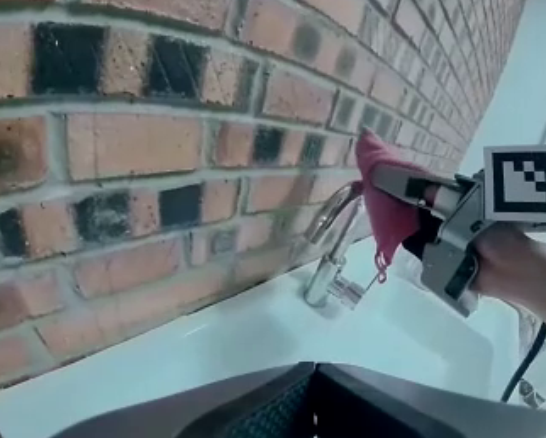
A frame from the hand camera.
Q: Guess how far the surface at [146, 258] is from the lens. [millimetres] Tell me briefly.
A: In this image, the depth of the surface at [146, 258] is roughly 247 mm.
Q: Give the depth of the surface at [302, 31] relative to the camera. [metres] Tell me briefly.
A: The range from the camera to the surface at [302, 31] is 0.231 m.
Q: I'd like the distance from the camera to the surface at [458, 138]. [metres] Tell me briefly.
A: Seen from the camera, the surface at [458, 138] lies at a depth of 0.904 m.
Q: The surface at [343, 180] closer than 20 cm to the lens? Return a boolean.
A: False
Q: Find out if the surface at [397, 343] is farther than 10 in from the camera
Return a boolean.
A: True
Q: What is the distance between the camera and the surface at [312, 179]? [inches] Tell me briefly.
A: The distance between the lens and the surface at [312, 179] is 14.6 in.
